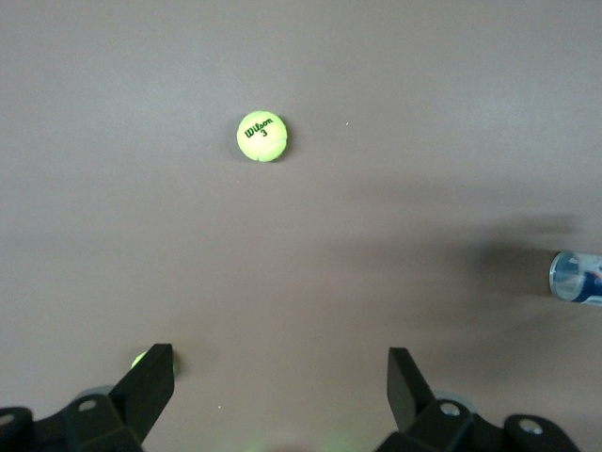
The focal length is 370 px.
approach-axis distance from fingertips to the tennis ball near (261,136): 0.331 meters
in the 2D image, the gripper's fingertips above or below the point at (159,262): below
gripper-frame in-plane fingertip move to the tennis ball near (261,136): left 0.046 meters, then up 0.158 meters
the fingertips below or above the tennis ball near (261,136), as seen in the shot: below
